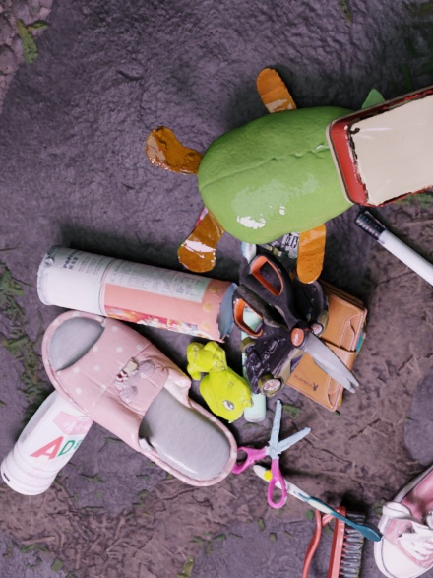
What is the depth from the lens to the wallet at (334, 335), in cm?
100.5
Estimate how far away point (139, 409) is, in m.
1.04
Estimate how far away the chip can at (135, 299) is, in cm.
102.1
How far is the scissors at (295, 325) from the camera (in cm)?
91.5
